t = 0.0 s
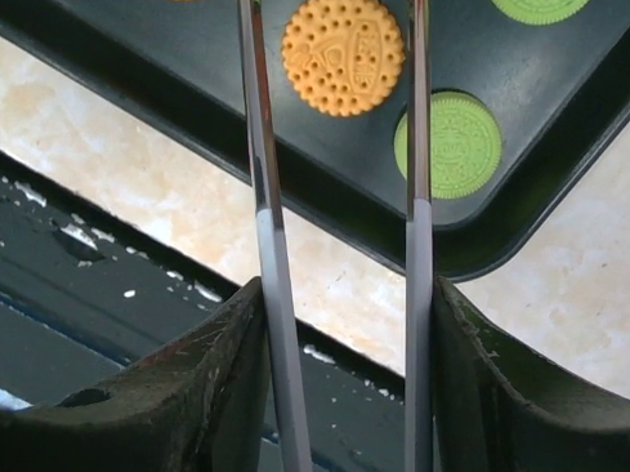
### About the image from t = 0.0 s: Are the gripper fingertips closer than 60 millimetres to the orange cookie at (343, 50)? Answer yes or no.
no

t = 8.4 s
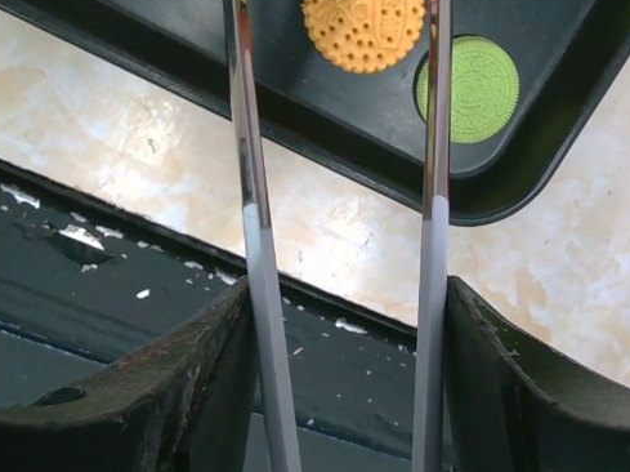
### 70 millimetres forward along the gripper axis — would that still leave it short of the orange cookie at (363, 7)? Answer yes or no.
yes

